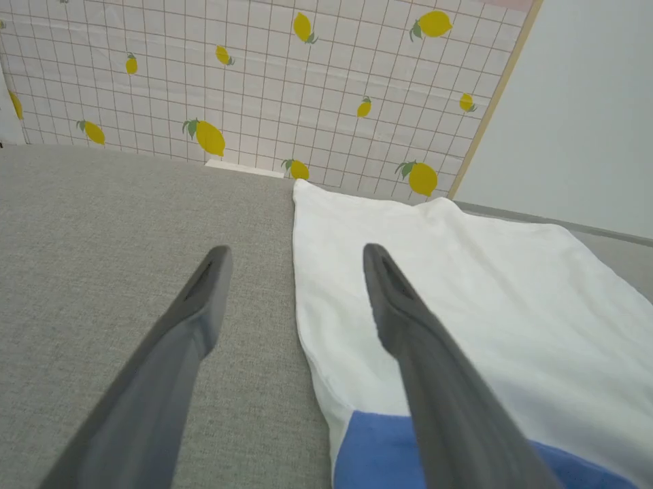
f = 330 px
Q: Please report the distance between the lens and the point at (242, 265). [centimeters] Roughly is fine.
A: 26 cm
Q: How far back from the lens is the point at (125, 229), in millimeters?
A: 262 mm
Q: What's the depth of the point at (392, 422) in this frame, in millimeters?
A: 167 mm
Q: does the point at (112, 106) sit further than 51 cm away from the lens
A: yes
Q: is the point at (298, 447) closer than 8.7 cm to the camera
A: no
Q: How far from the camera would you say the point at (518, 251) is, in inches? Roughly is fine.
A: 15 in
